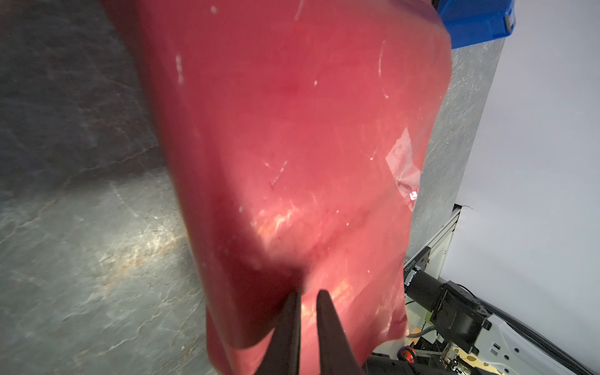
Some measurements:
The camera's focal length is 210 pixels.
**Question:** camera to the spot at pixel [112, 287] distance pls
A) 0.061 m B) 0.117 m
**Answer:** B

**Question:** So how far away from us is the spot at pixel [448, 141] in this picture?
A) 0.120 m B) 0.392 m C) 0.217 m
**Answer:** B

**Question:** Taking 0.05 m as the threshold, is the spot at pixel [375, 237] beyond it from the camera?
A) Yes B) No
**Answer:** A

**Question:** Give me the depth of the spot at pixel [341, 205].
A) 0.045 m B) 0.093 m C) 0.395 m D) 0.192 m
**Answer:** B

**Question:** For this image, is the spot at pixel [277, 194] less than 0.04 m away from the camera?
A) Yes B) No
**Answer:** B

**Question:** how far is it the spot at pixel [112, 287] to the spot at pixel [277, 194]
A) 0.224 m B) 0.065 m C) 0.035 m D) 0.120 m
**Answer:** D

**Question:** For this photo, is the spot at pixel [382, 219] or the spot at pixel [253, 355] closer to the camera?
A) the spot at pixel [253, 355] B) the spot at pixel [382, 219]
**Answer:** A

